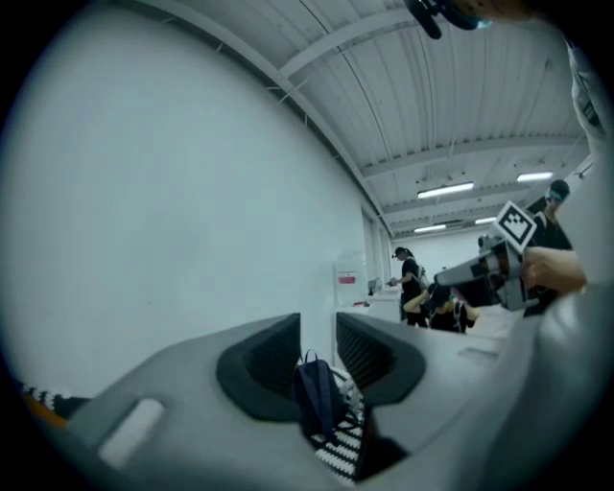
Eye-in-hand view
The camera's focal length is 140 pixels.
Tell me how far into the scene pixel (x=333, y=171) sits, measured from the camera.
about 2.02 meters
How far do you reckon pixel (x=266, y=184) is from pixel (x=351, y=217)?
about 1.56 meters
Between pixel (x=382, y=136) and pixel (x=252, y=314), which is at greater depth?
pixel (x=382, y=136)
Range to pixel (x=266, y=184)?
about 0.99 meters
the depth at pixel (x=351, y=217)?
about 2.21 meters
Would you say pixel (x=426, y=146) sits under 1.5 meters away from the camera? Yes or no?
no
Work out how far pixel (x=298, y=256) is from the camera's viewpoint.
about 1.15 meters
